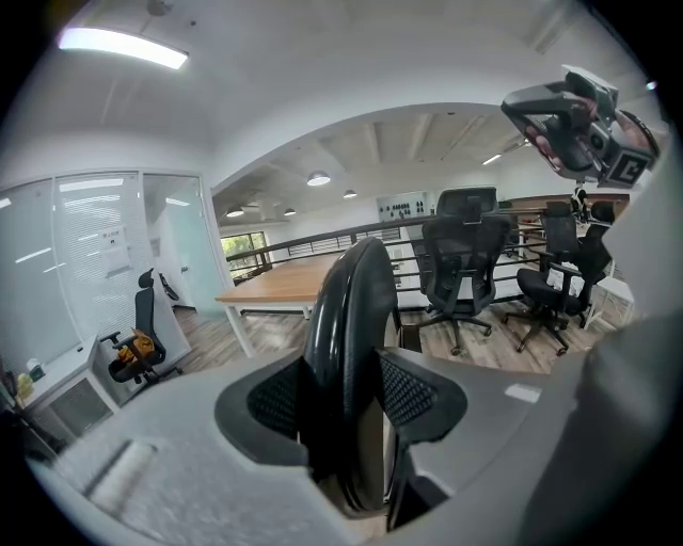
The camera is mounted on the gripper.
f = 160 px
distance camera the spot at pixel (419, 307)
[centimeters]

167.9 cm

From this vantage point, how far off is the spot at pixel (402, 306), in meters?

1.783 m

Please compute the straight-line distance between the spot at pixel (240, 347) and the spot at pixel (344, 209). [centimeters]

639.9 cm

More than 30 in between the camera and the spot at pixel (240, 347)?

yes

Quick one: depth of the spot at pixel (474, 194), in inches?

23.9 in

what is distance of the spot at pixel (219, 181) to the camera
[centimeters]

200.7 cm

